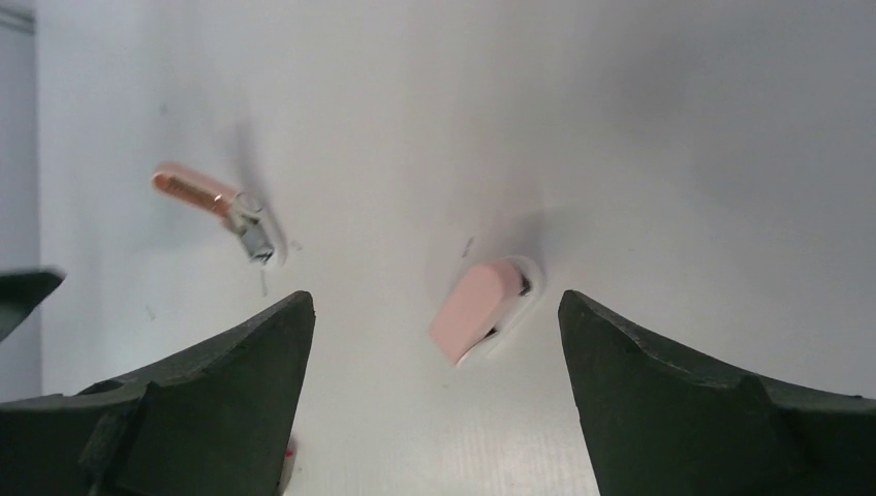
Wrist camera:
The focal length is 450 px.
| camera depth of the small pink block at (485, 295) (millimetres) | 201 |
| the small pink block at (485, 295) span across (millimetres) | 25 |
